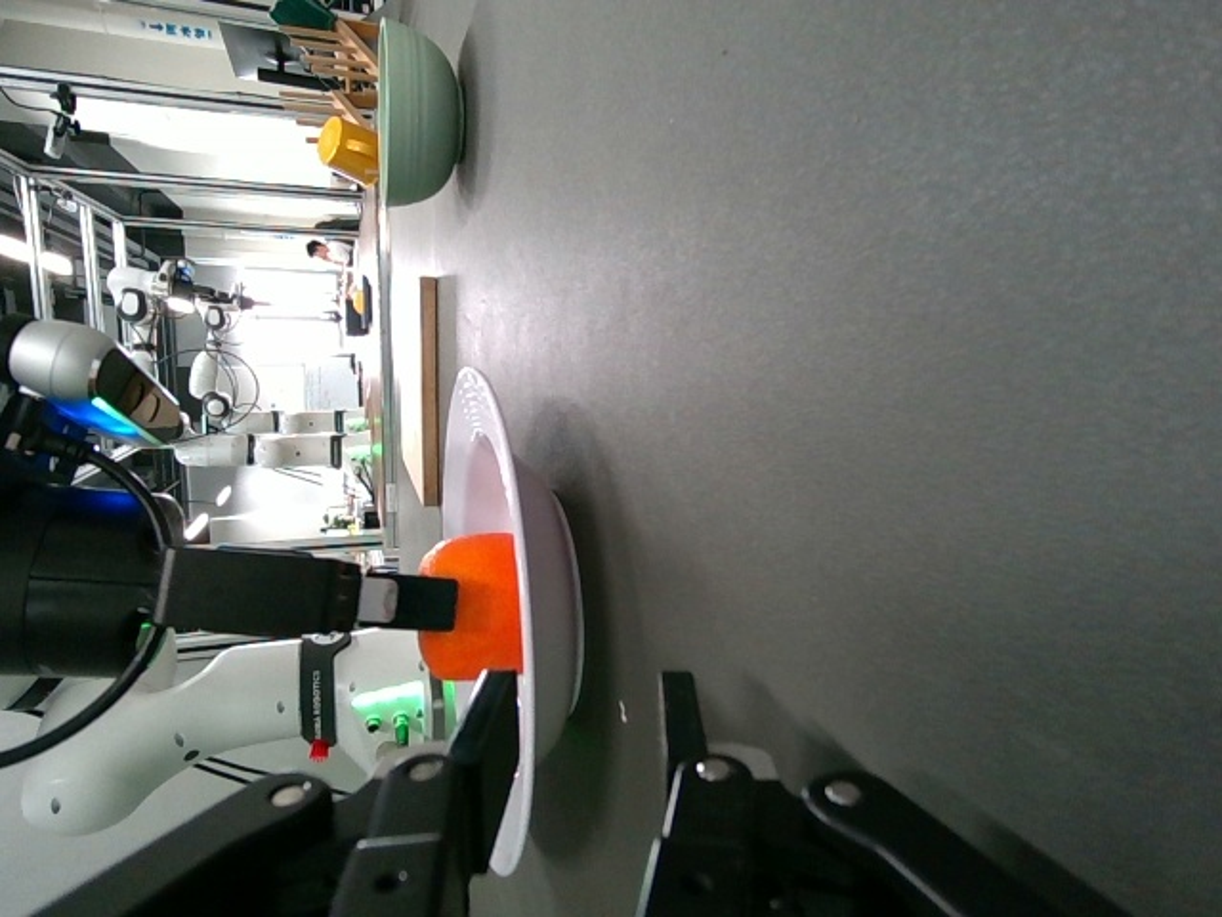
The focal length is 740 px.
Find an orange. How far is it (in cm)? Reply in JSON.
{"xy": [485, 639], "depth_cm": 30.0}
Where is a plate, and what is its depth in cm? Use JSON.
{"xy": [520, 495], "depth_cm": 25.6}
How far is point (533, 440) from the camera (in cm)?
36.7
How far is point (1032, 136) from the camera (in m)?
0.10
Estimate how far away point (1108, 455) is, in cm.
8.9
